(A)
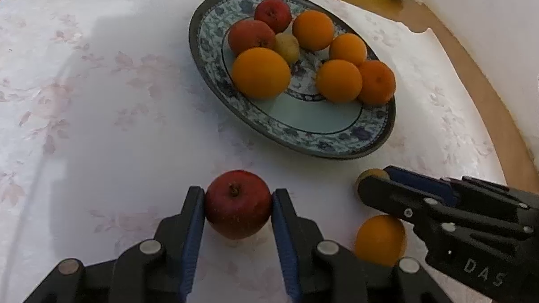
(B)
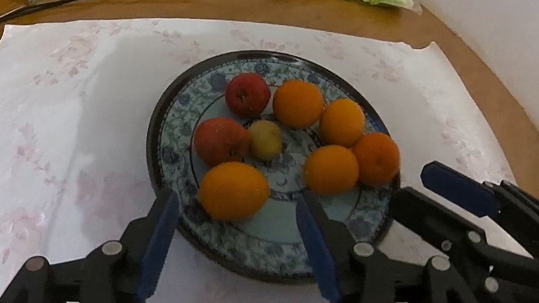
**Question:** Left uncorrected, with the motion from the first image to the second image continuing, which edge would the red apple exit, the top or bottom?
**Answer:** top

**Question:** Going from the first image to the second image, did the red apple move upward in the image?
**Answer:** yes

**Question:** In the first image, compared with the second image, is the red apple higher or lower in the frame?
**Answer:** lower

